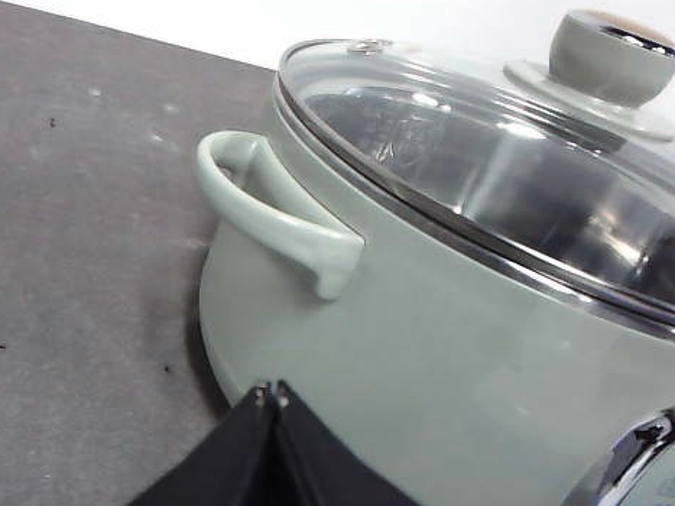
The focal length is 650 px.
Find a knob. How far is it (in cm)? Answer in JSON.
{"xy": [604, 55], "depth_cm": 28.7}
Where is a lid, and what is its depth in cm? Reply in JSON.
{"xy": [525, 127], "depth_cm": 33.0}
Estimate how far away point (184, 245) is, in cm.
40.5
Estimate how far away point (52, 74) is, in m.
0.559
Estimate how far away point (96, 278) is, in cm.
35.4
